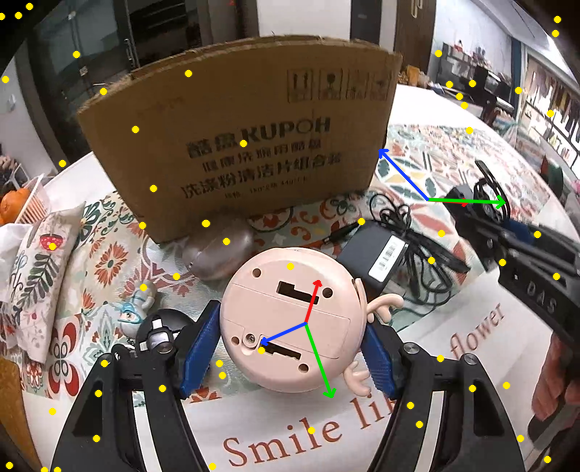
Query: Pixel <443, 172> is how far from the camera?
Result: 25.0 centimeters, roughly.
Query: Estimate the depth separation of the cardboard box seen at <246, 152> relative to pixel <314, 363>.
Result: Around 6.6 centimeters deeper.
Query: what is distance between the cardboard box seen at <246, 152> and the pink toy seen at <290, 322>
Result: Estimated: 11.6 centimeters.
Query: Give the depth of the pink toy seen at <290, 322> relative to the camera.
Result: 8.6 centimeters from the camera.
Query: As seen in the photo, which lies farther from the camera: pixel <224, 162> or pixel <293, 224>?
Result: Looks like pixel <293, 224>.
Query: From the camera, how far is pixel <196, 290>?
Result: Maybe 16.8 centimeters.
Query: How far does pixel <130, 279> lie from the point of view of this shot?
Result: Roughly 17.3 centimeters from the viewpoint.
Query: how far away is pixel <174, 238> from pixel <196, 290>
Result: 5.9 centimeters
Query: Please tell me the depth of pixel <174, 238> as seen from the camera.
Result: Pixel <174, 238> sits about 19.0 centimeters away.
